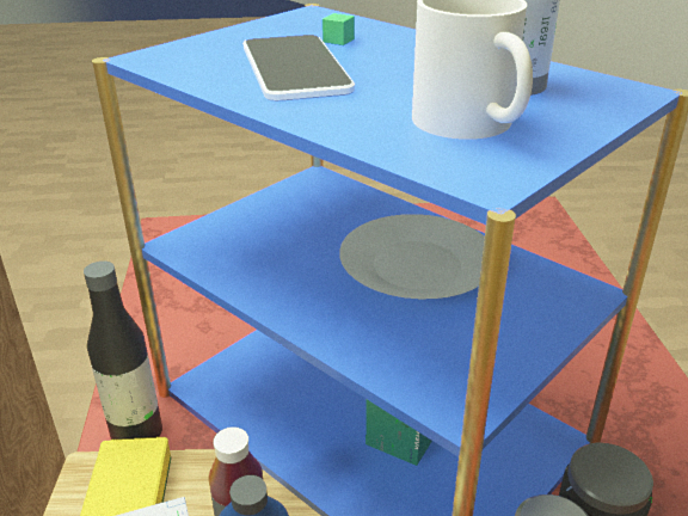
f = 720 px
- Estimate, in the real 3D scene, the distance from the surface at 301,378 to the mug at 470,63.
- About 0.525 m.
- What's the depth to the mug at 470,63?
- About 0.487 m.
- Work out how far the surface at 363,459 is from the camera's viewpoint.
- About 0.795 m.
